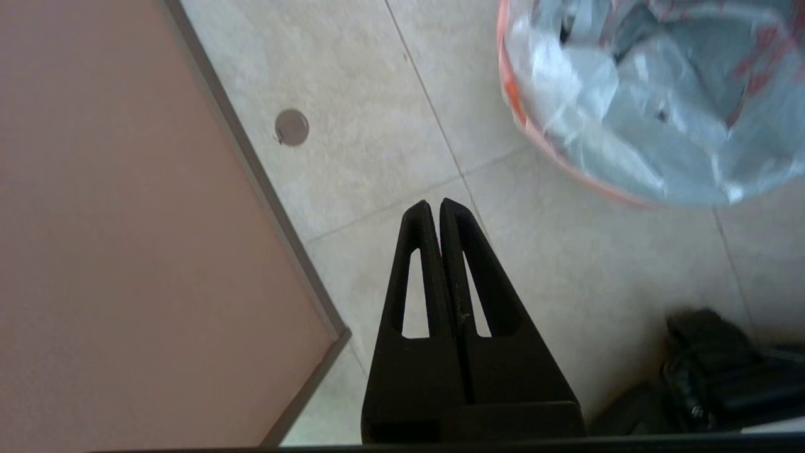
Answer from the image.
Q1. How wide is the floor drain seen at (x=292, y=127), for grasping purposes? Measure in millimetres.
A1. 61

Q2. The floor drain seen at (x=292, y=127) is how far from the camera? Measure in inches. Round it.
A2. 27

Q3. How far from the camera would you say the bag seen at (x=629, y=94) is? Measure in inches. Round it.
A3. 13

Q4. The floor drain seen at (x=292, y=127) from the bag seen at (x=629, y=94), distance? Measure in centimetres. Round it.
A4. 51

